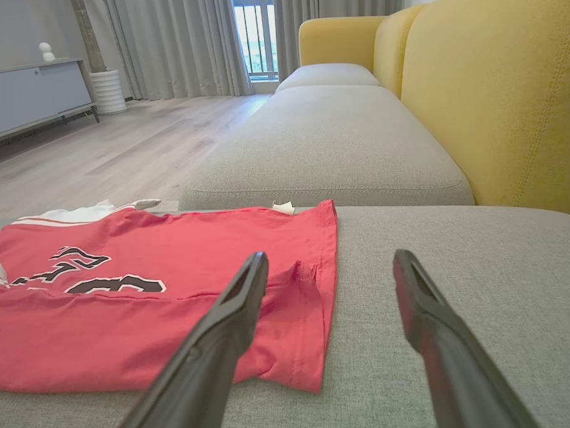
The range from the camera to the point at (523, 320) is 0.20 metres.
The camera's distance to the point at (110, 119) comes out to 2.92 metres.
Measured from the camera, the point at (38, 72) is 2.29 metres away.
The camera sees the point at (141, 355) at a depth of 0.20 metres.
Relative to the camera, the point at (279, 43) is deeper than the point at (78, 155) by 1.27 metres.
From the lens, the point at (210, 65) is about 3.54 metres away.
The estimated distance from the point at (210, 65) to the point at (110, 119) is 1.22 metres.
